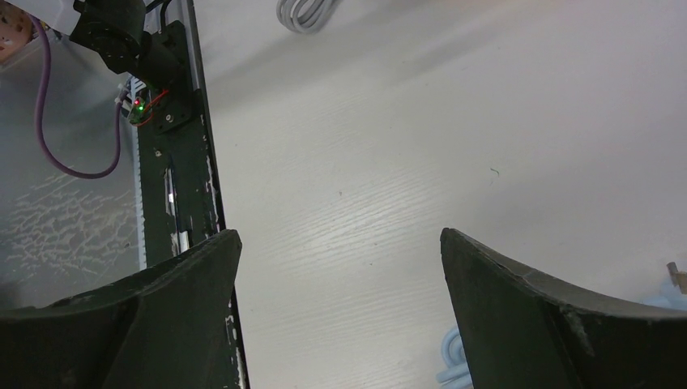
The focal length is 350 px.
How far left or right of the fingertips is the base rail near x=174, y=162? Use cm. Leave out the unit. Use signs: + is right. -23.0
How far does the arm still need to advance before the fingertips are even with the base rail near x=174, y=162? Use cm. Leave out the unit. 26.0
